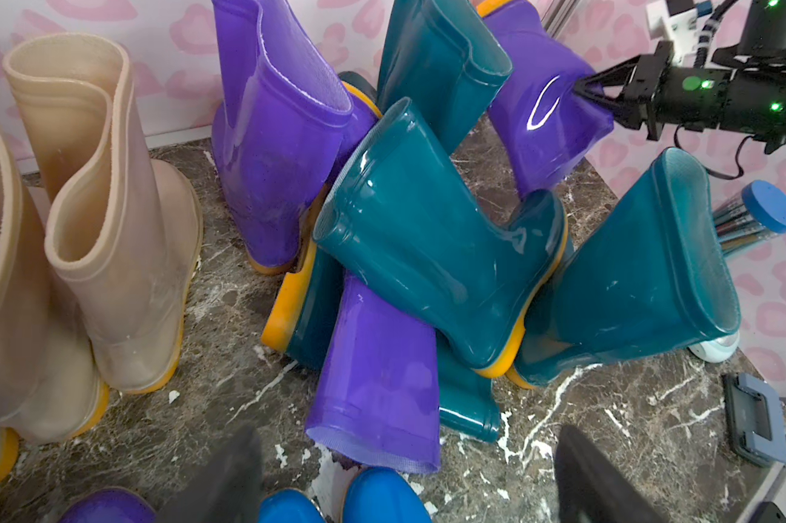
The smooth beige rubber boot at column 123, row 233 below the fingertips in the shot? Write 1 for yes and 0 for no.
0.
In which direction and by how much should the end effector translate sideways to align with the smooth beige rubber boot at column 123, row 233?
The arm's lateral step to align the jaws with the smooth beige rubber boot at column 123, row 233 is 13.9 centimeters to the left.
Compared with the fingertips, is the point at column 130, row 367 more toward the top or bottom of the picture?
The point at column 130, row 367 is closer to the top edge than the fingertips.
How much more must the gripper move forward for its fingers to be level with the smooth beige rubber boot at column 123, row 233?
In the pointing direction, the distance still to close between the jaws and the smooth beige rubber boot at column 123, row 233 is 11.3 centimeters.
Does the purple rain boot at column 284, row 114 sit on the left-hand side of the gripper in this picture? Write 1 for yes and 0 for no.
1
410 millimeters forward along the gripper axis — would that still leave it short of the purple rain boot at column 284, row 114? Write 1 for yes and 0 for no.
0
